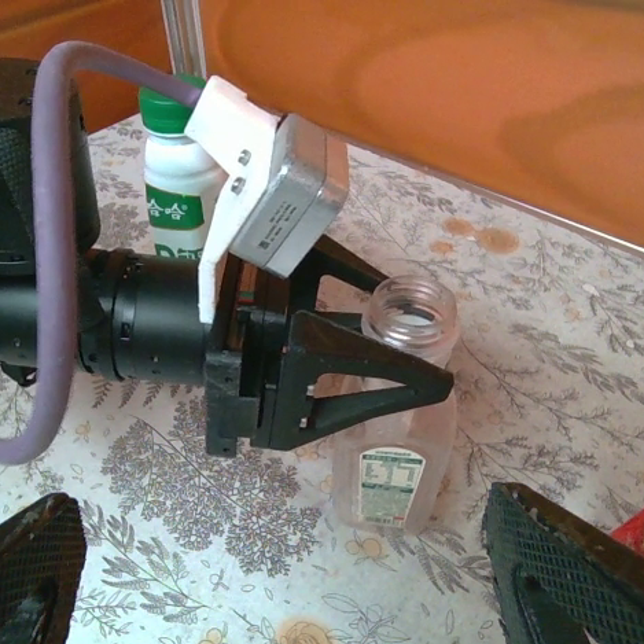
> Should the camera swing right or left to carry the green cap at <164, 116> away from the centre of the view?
right
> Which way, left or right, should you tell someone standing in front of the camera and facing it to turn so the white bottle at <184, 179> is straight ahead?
right
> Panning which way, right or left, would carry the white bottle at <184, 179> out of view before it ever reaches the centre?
right
